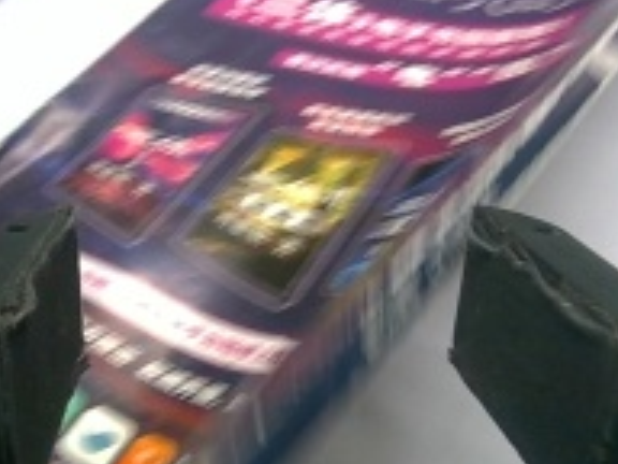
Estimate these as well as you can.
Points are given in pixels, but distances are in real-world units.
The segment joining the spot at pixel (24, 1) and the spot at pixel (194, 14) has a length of 91mm.
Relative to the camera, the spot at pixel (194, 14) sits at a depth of 269mm.
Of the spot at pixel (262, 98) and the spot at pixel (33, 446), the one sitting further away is the spot at pixel (262, 98).
